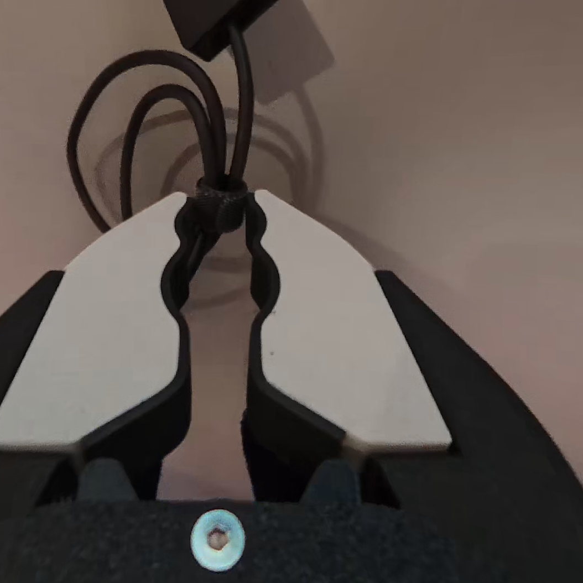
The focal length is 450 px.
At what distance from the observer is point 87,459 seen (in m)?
0.062

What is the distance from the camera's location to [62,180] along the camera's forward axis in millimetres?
187

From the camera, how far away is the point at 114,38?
16.3 cm

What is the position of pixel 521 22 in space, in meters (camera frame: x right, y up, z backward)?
(0.074, 0.090, -0.149)

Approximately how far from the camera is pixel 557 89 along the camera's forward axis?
155 mm

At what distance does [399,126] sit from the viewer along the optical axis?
0.164 meters

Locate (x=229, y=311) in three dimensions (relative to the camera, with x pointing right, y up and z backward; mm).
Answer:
(-29, -7, -198)

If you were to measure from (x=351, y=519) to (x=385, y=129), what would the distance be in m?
0.142

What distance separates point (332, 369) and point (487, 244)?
0.121 m

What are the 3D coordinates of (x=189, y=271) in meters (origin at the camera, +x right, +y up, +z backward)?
(-0.034, 0.007, -0.142)

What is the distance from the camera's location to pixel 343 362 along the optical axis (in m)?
0.079

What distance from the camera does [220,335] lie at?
0.203 metres

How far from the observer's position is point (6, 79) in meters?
0.174

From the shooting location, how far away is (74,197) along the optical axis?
189mm
